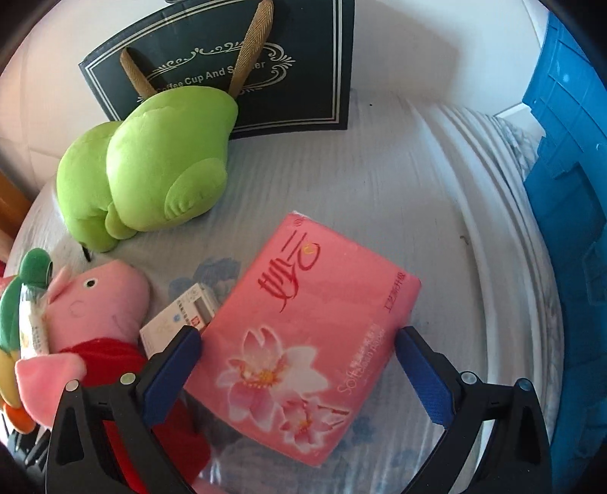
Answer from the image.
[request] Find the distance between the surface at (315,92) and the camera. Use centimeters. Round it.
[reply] about 18 cm
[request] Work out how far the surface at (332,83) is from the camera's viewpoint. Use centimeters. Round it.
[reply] about 17 cm
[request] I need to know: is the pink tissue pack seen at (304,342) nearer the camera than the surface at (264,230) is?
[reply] yes
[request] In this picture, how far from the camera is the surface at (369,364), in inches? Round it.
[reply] about 4 in
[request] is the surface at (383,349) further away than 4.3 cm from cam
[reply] yes
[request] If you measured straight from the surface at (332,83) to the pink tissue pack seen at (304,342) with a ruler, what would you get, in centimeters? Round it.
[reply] about 22 cm
